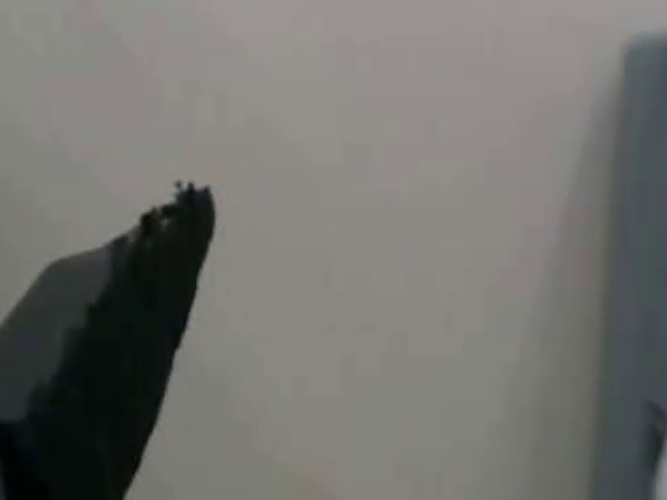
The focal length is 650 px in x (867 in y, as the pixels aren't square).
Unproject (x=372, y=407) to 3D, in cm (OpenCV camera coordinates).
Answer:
(5.6, 16.3, 91.7)

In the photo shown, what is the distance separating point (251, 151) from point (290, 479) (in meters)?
0.343

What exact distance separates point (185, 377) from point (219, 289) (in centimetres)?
9.9

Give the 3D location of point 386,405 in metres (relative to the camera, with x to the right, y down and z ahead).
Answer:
(0.077, 0.162, 0.917)

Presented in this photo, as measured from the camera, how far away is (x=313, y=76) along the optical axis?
86.3cm

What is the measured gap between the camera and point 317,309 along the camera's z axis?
90.1 centimetres

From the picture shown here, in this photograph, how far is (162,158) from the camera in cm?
87.8

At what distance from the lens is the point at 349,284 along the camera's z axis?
2.939 ft

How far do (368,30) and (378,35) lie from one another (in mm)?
15

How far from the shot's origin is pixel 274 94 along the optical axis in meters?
0.867

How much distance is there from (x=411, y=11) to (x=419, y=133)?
0.397ft

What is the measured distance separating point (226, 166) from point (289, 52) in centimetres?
13.8

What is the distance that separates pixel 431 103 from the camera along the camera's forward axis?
34.03 inches

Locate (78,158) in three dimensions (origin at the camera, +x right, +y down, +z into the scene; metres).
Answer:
(-0.320, -0.089, 0.879)

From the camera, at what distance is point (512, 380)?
0.911 m

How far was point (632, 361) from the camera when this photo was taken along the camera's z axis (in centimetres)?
77.1

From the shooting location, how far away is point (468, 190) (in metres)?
0.877

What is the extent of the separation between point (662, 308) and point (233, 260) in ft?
1.777
